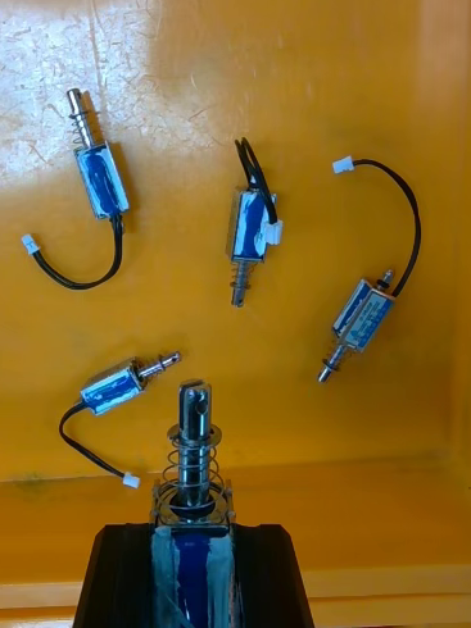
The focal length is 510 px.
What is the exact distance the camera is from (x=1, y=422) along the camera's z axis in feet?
0.859

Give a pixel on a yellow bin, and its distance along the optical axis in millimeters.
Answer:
[286, 22], 199 millimeters

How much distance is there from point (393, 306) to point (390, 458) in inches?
3.33

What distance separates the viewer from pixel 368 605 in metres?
0.221

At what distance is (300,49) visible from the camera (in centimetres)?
20.2

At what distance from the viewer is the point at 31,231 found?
0.226 meters

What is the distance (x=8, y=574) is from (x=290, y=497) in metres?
0.136

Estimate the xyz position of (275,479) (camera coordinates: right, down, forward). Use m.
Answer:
(0.020, 0.086, 0.266)

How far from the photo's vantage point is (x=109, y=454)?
0.270 meters

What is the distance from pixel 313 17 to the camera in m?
0.199

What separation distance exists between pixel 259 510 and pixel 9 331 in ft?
0.496

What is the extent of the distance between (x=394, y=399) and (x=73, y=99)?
20.4 cm

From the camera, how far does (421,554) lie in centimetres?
21.9

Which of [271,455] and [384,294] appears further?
[271,455]

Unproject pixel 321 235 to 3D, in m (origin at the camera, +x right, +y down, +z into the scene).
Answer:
(0.038, -0.035, 0.229)

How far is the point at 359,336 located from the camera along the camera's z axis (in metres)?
0.232

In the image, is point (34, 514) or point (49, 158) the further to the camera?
point (34, 514)

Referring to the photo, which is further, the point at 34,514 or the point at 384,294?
the point at 34,514
